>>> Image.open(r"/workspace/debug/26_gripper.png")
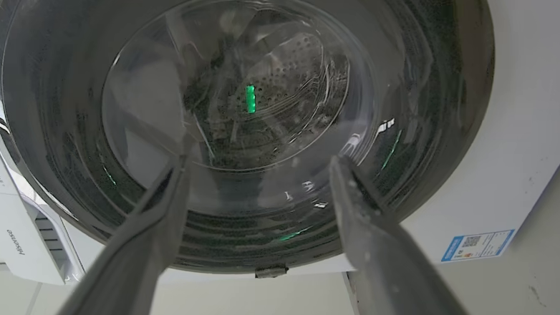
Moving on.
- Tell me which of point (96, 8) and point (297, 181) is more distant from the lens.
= point (297, 181)
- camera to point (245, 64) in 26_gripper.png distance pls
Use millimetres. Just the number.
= 383
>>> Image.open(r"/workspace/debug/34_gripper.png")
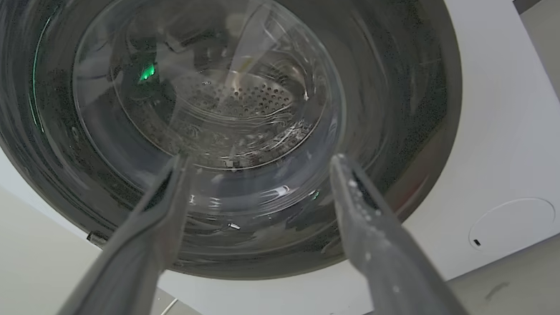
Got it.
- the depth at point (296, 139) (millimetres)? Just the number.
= 454
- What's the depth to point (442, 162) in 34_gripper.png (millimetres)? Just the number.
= 368
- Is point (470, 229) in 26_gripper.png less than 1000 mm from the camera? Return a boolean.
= True
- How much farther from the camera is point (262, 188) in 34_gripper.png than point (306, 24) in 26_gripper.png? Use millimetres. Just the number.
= 156
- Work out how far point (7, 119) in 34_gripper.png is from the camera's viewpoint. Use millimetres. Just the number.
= 367
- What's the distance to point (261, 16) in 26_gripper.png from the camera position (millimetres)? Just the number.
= 325
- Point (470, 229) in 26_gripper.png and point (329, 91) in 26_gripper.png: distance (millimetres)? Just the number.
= 358
